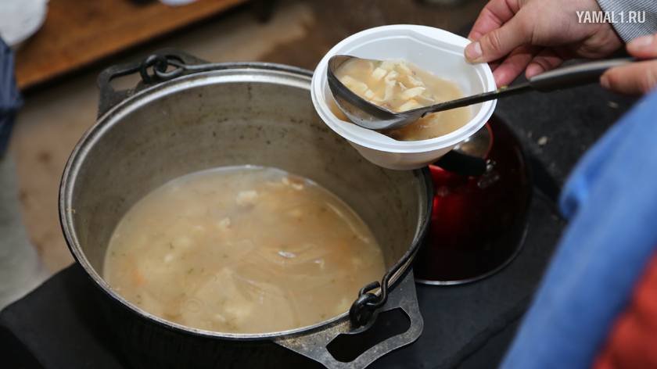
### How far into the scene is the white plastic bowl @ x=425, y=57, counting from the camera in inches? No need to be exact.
about 25 inches

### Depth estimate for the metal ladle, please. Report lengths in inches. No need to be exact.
about 21 inches

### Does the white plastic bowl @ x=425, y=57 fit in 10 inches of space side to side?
yes

